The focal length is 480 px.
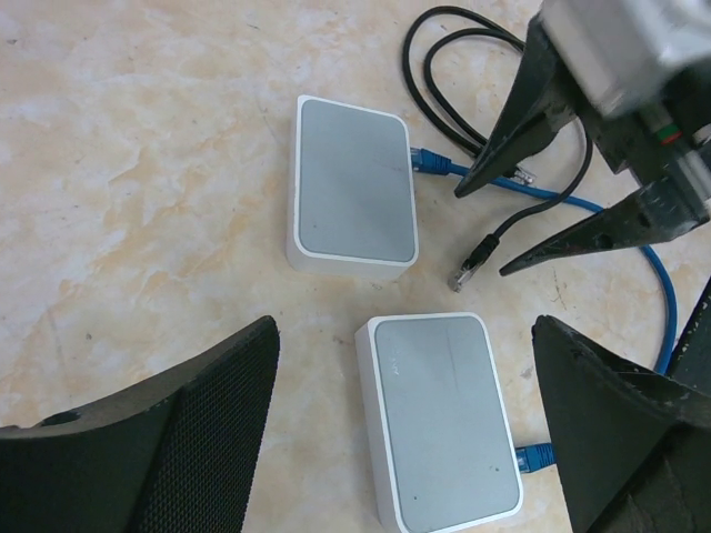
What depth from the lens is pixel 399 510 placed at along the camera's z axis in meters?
0.209

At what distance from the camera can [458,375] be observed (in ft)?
0.795

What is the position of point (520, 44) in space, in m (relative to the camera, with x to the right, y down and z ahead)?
(0.144, -0.193, 0.402)

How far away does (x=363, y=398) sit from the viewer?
0.243 metres

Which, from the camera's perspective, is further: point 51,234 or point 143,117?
point 143,117

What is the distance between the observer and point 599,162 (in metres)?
0.379

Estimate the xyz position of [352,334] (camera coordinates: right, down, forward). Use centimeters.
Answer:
(-0.1, 3.6, 25.8)

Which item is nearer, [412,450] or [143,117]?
[412,450]

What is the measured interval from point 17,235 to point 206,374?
0.180m

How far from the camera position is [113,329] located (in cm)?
22.6

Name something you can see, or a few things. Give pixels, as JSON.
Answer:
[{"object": "blue network cable", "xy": [663, 282]}]

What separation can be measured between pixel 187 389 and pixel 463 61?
1.180ft

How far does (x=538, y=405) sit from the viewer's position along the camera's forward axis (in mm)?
276

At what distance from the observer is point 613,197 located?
1.214 feet

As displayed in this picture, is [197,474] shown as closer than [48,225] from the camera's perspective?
Yes

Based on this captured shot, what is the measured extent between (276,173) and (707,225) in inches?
14.88

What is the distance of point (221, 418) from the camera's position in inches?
4.14

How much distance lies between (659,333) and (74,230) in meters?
0.370
